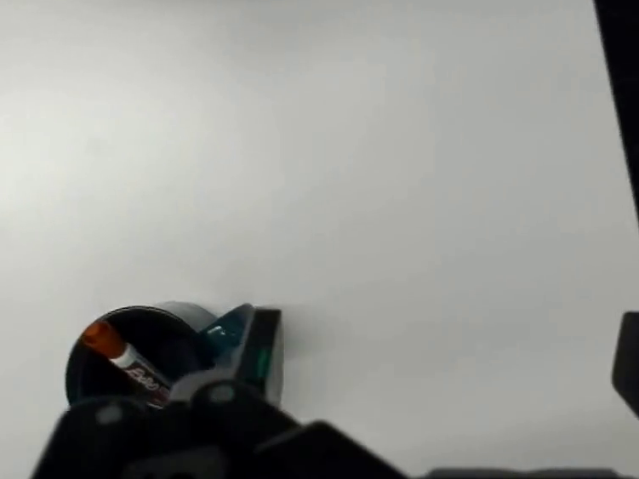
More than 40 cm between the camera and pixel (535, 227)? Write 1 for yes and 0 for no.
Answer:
1
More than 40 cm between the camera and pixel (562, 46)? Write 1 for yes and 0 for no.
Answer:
1
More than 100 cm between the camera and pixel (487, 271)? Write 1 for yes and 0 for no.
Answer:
0
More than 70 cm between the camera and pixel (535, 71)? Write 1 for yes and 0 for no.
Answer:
0
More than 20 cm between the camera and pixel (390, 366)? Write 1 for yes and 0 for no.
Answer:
1
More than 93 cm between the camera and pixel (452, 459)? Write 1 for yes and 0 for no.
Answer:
0
